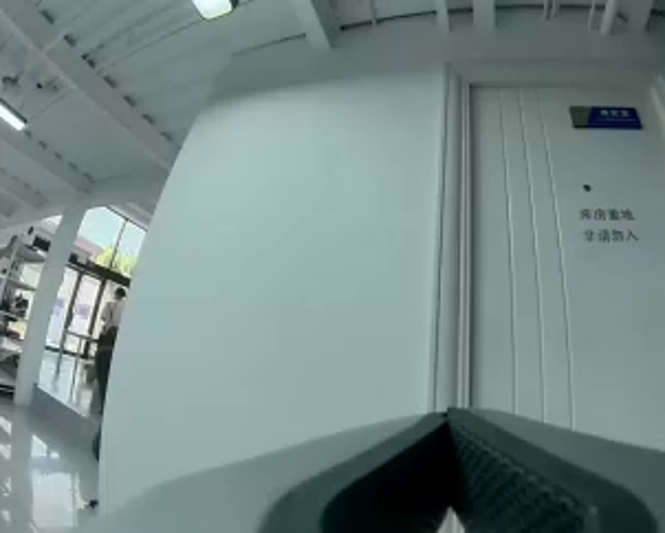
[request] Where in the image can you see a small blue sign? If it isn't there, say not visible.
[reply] (606, 117)
